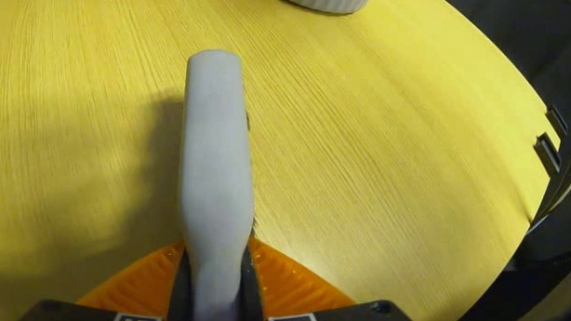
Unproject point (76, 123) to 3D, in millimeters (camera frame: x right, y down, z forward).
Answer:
(-149, -25, 174)

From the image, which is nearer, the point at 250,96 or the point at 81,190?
the point at 81,190

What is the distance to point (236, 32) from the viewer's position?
257 mm

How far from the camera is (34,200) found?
5.67 inches

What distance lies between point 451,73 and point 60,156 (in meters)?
0.44

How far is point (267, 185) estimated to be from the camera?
20.5 centimetres

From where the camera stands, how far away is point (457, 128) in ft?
0.97

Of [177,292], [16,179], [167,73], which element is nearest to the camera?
[177,292]

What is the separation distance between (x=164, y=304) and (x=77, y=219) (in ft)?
0.36

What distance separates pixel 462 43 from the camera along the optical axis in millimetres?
401

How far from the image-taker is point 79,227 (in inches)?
5.94

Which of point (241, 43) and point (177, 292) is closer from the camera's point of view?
point (177, 292)

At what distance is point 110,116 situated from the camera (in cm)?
18.5

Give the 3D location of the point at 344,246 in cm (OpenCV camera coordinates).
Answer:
(4.4, 7.0, 20.4)

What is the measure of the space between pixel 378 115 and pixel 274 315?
222 millimetres

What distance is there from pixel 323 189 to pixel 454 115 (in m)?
0.20

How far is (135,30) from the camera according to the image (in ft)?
0.72
